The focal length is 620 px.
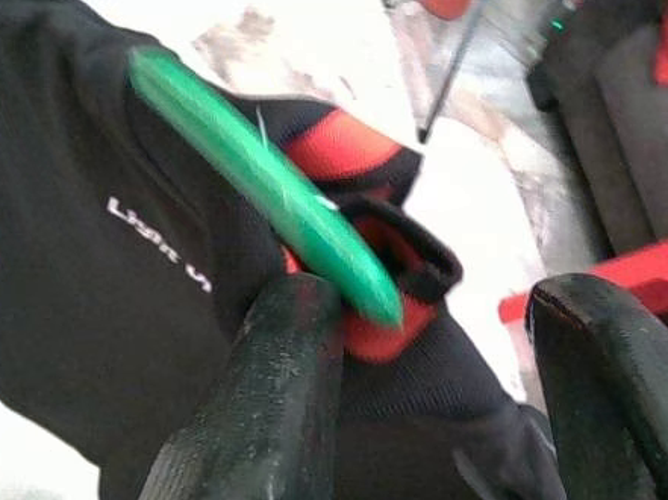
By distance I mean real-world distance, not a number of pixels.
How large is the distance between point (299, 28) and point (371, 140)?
1.190 m

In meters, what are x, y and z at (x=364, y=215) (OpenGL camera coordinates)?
(0.006, 0.006, -0.117)

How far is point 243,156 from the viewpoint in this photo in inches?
3.92

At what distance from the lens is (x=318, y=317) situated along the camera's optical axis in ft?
0.268

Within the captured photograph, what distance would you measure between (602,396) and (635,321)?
1.1 cm

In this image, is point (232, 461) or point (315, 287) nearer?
point (232, 461)

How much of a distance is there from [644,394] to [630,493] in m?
0.011

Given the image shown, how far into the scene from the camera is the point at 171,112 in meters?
0.107

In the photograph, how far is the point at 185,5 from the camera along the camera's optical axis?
1110 mm

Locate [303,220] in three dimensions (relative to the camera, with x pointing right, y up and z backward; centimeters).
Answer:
(-0.5, 0.5, -9.8)

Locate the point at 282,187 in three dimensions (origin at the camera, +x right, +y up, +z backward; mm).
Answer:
(-8, 10, -98)

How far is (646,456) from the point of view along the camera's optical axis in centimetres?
5.9

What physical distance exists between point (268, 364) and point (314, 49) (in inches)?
48.86

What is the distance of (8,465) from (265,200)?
2.573ft

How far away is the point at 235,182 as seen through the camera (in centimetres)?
10.2

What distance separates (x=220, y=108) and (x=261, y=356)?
0.050 m

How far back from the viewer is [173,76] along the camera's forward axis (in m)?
0.109

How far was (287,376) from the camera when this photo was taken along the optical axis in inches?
2.64

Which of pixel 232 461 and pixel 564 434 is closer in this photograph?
pixel 232 461

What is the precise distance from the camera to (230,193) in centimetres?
11.1
